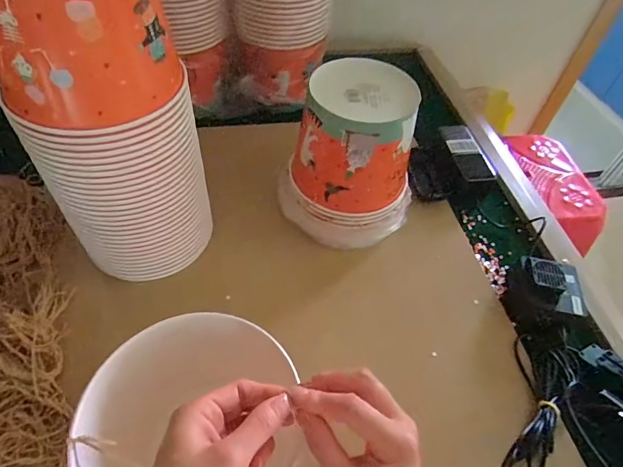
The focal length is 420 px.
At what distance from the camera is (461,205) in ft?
2.129

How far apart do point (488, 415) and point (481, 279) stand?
16.9 centimetres

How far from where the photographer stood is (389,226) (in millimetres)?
579

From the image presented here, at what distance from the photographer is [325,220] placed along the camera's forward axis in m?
0.553

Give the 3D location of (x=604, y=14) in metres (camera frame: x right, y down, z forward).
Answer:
(0.800, -0.600, 1.138)

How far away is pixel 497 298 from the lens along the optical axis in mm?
543

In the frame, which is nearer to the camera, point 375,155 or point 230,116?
point 375,155

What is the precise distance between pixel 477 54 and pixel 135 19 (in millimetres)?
1289

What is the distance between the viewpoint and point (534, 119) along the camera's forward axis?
4.646ft

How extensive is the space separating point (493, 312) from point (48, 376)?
0.513m

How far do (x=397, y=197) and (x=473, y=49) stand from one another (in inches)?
40.54

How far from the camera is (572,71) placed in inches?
50.73

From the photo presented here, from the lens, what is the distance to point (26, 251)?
507 millimetres

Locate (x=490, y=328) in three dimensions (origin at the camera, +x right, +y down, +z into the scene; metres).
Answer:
(0.223, 0.118, 0.519)

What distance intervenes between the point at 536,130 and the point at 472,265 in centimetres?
111.2

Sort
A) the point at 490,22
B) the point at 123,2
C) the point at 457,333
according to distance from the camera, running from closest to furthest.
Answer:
the point at 123,2 → the point at 457,333 → the point at 490,22

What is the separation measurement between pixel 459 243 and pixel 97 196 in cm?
45.9

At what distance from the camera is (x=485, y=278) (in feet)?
1.842

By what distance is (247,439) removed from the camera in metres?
0.243

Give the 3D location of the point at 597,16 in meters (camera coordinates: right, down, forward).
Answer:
(0.788, -0.600, 1.148)

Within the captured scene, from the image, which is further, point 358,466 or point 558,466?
point 558,466

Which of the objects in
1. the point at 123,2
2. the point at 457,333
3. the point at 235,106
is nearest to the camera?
the point at 123,2
